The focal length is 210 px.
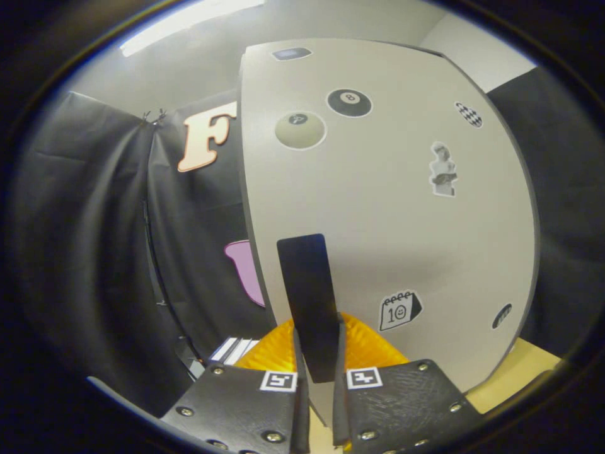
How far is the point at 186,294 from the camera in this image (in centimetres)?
67.5

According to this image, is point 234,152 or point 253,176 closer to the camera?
point 253,176

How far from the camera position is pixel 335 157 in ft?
0.542

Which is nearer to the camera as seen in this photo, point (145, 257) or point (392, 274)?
point (392, 274)

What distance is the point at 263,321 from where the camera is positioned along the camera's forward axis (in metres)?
0.643

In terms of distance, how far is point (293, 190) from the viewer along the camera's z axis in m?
0.164

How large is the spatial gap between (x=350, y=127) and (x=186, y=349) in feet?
3.409

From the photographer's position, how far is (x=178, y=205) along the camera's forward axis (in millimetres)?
704

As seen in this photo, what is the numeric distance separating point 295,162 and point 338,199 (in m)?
0.051

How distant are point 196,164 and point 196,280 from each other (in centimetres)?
50.8

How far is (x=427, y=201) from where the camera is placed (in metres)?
0.159

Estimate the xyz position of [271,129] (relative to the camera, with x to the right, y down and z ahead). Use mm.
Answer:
(-30, -101, 167)

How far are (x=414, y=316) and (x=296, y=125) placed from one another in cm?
23.1

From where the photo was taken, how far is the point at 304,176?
16.5cm

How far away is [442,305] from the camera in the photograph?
0.154 metres

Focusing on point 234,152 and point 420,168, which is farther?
point 234,152

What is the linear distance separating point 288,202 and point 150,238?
2.707 ft

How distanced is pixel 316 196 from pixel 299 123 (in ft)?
0.271

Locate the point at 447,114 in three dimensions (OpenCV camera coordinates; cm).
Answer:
(16.3, -15.5, 16.0)

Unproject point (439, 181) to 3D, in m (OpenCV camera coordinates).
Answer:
(0.127, -0.051, 0.159)

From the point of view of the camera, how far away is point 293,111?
0.553ft
